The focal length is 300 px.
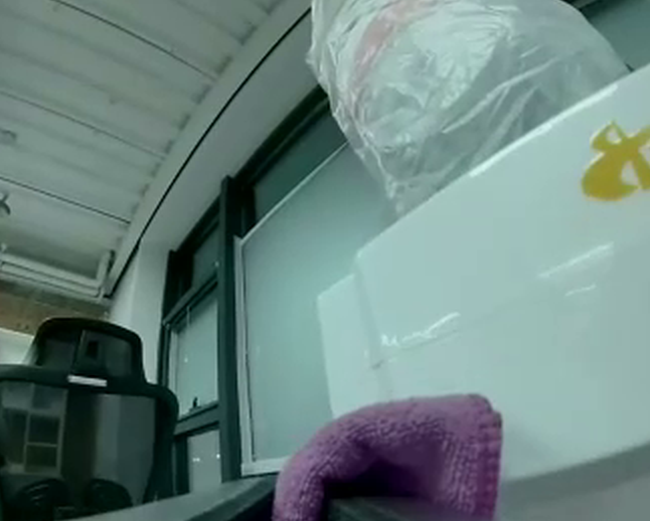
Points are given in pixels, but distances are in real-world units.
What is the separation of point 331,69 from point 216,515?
43.8 cm

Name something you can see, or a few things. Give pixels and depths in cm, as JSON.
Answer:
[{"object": "plastic-wrapped bottle", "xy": [451, 61], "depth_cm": 18.8}, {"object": "cloth", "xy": [345, 445], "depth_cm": 7.9}]

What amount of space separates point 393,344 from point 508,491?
61 mm

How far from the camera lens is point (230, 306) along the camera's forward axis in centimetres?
143.6

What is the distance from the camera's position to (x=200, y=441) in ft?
4.822

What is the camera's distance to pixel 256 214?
73.01 inches

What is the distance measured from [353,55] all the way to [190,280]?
2.271 m

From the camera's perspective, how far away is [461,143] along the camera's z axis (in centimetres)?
17.8

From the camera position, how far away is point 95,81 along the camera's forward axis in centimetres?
152.2

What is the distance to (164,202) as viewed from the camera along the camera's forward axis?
2.089 m

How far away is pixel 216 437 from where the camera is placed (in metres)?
1.373

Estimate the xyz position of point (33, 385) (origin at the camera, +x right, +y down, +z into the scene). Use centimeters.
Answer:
(-66.1, 25.1, 47.1)

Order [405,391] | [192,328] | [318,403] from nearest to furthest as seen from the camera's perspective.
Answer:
[405,391] → [318,403] → [192,328]

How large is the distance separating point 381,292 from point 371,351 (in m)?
0.024

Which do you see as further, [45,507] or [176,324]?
[176,324]

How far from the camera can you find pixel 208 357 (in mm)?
1507

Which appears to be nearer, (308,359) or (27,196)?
(308,359)

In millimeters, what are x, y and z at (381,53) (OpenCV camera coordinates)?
(51, -184, 253)
